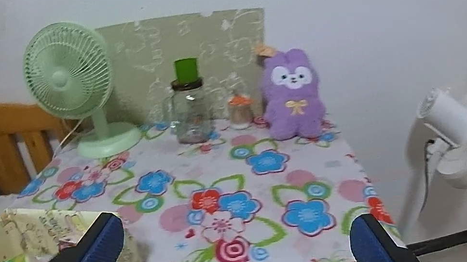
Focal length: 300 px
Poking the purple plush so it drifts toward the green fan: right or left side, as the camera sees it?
right
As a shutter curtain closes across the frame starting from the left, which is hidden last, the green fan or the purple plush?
the purple plush
